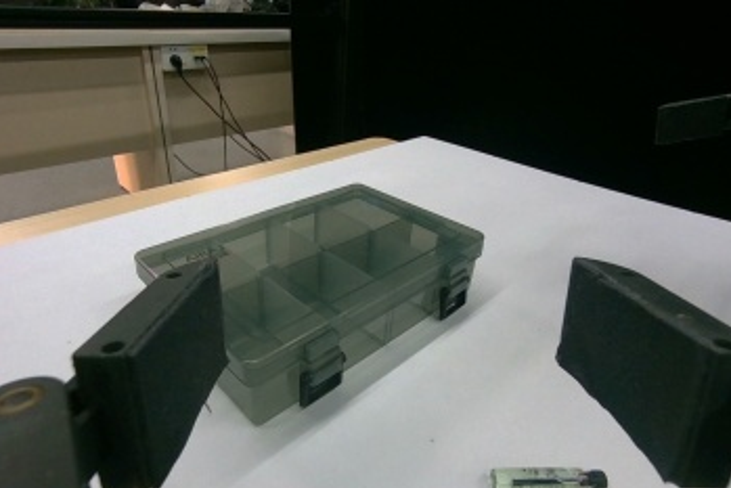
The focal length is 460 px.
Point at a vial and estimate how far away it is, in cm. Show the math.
Pixel: (547, 478)
Endpoints: (491, 481), (606, 481)
Size in pixels = 606 - 491 = 115 px
Physical size ≈ 5.0 cm
Depth = focal length * physical size / size in pixels = 460 * 5.0 / 115 = 20.0 cm
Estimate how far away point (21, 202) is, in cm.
203.1
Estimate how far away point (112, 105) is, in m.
1.563
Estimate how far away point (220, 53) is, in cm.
172.1
